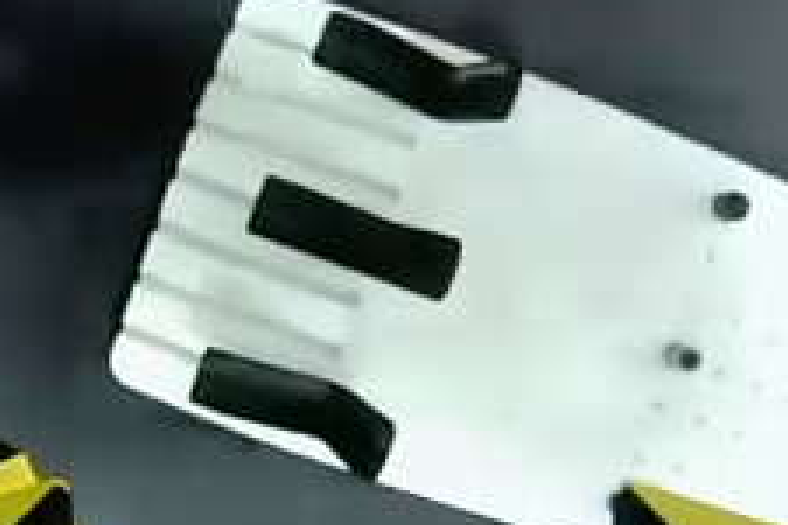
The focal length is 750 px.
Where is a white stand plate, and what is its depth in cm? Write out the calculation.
Pixel: (639, 330)
Edge pixels: (442, 500), (589, 100)
Size in pixels = sqrt((589 - 442)^2 + (500 - 100)^2) = 426 px
Physical size: about 15.9 cm
Depth = focal length * physical size / size in pixels = 750 * 15.9 / 426 = 28.0 cm
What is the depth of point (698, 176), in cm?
26.6
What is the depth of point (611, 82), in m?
0.274
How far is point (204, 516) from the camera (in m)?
0.267
